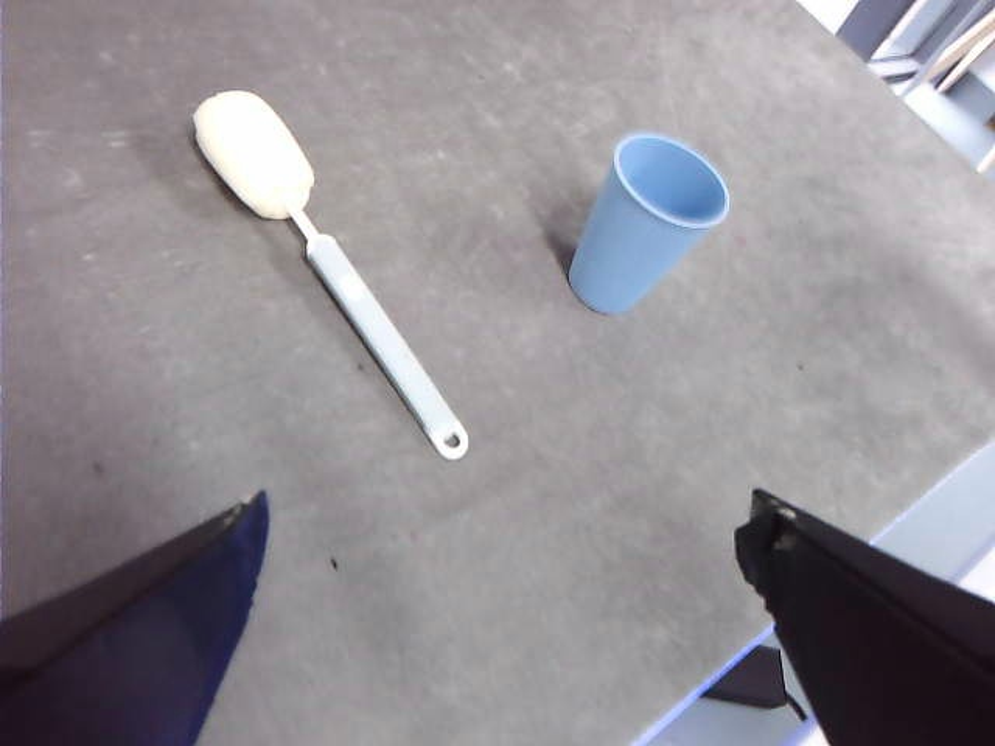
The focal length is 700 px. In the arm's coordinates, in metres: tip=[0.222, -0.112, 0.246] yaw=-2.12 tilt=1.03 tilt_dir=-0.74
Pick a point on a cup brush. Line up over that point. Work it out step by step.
Cup brush: pixel (335, 264)
Going straight down, the gripper lands at: (351, 742)
Offset right in the picture ~ -0.047 m
Offset up in the picture ~ 0.260 m
Picture right, in the arm's axes = (cos(yaw), sin(yaw)) = (cos(-2.12), sin(-2.12)) = (-0.522, -0.853)
Picture up, in the arm's axes = (-sin(yaw), cos(yaw)) = (0.853, -0.522)
Move = offset right * picture right + offset up * picture up = -0.047 * (-0.522, -0.853) + 0.260 * (0.853, -0.522) = (0.246, -0.096) m
New position = tip + move = (0.222, -0.112) + (0.246, -0.096) = (0.468, -0.208) m
Distance to move = sqrt(0.246**2 + (-0.096)**2) = 0.264 m
Already lined up (within 0.02 m)? 0.264 >= 0.02, so no
